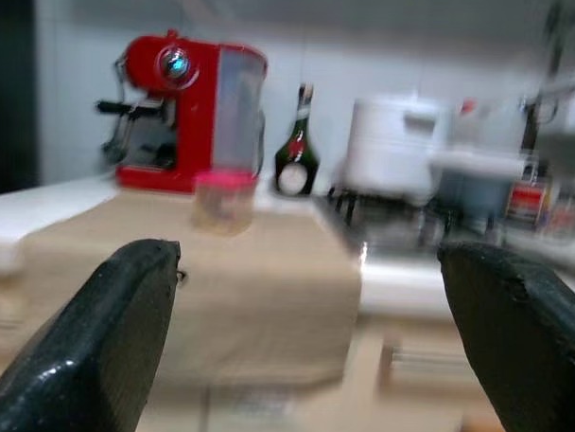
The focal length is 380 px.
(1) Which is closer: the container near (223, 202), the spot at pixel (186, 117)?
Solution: The container near (223, 202)
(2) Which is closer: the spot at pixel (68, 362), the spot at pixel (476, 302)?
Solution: The spot at pixel (68, 362)
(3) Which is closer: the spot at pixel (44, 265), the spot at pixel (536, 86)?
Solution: The spot at pixel (44, 265)
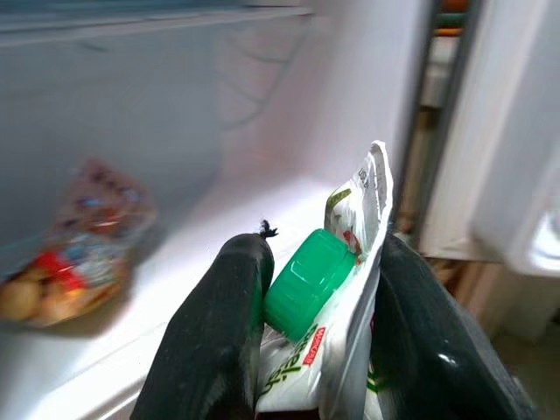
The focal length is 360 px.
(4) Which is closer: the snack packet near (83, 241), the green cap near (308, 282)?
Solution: The green cap
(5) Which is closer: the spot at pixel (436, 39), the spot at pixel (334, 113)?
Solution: The spot at pixel (436, 39)
